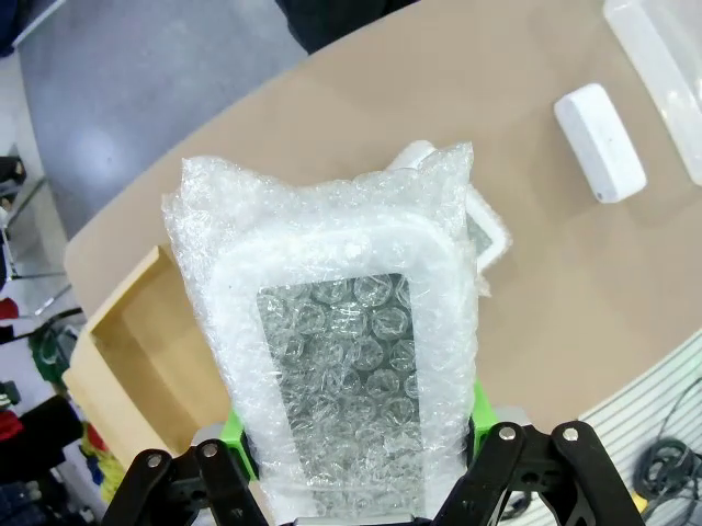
Compared with the spot at pixel x=635, y=180, the spot at pixel x=299, y=100 is farther from the lens by 10.6 cm.
Relative to the camera, the spot at pixel x=635, y=295 is deeper than the spot at pixel x=328, y=307 by 34.6 cm.
A string stretched from the spot at pixel x=635, y=180 to the spot at pixel x=67, y=89 would measure 223.5 cm.
The range from the camera to the spot at pixel x=187, y=396 is 53.6 cm.
